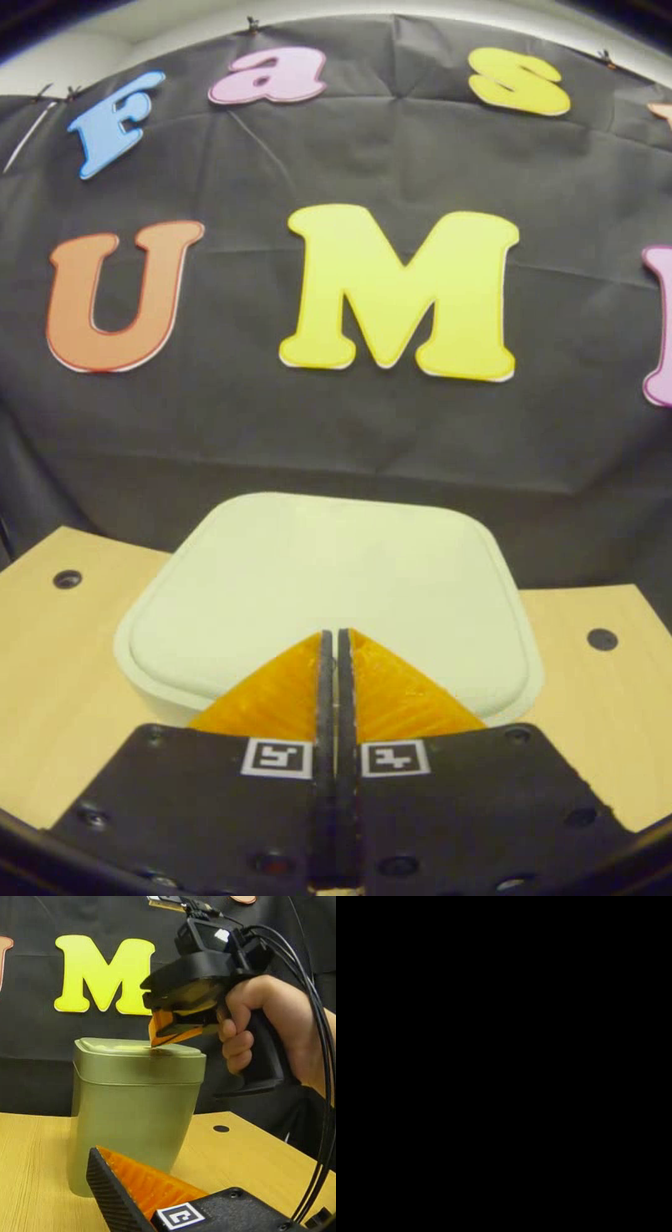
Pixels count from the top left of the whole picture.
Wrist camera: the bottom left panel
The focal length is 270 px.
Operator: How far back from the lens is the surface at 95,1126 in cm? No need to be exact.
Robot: 34 centimetres
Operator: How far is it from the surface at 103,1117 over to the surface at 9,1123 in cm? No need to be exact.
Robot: 37 centimetres
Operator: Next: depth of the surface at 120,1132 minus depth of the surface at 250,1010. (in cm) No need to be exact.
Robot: 11 centimetres
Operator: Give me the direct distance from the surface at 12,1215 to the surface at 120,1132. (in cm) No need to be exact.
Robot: 21 centimetres
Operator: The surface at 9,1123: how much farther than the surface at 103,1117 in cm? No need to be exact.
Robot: 21 centimetres
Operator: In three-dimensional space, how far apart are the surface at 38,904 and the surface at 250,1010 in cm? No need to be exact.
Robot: 82 centimetres
